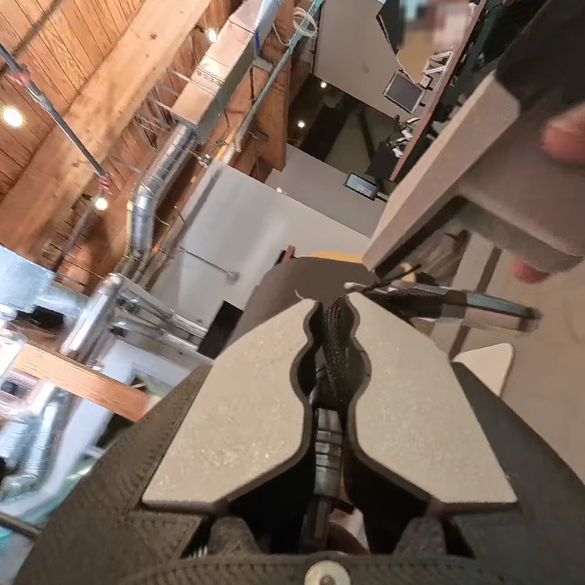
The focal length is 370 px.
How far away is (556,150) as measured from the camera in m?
0.099

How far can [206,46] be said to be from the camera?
15.806 feet

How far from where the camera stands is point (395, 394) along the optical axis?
0.262 feet

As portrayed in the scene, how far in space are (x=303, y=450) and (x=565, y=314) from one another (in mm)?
448

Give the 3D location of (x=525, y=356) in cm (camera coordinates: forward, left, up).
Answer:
(42.1, -29.1, -8.0)

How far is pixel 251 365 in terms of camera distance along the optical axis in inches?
3.68

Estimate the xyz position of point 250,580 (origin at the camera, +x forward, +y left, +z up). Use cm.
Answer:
(4.6, 0.5, -3.9)

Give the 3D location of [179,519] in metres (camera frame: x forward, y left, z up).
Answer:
(0.059, 0.018, -0.038)

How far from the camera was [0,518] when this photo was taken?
1.602 meters

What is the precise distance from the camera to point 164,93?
4325 mm

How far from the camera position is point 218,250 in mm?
5135

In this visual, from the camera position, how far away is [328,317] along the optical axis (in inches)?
5.19

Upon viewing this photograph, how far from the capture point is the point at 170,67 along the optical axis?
4.270 meters
